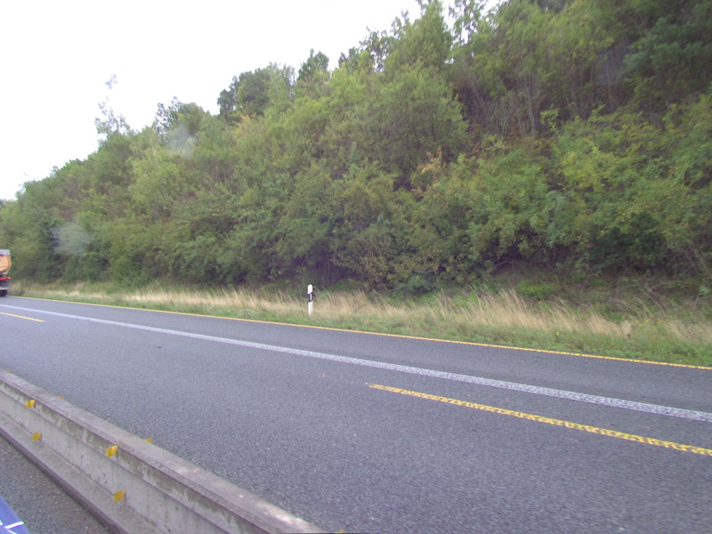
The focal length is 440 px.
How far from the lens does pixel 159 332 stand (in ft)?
35.0

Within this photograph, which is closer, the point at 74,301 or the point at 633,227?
the point at 633,227

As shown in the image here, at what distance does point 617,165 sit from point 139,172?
2943 centimetres

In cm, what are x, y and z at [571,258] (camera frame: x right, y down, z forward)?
(582, -23, 1238)

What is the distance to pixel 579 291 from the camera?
449 inches

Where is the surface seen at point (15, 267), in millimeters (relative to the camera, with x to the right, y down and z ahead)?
(-20639, 41, 25764)

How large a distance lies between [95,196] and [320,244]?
31859mm

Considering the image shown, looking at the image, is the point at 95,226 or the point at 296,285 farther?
the point at 95,226

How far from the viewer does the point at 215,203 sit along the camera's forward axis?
21.9m

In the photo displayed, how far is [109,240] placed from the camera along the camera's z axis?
27415mm

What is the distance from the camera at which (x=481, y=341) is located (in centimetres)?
906

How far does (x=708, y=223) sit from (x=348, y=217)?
372 inches

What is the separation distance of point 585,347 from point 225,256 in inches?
633

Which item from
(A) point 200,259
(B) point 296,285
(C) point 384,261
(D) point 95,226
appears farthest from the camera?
(D) point 95,226

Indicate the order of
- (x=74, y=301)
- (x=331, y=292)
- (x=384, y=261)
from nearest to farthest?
(x=384, y=261)
(x=331, y=292)
(x=74, y=301)

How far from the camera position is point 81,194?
46.3m

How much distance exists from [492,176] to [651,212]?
4160mm

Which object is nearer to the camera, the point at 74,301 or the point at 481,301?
the point at 481,301

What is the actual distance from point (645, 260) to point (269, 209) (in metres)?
12.8

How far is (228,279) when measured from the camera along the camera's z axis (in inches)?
784

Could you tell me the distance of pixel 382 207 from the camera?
48.3 feet

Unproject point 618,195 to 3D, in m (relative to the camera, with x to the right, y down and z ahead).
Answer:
(6.05, -1.62, 10.63)

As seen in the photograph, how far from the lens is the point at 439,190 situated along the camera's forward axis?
14052 mm
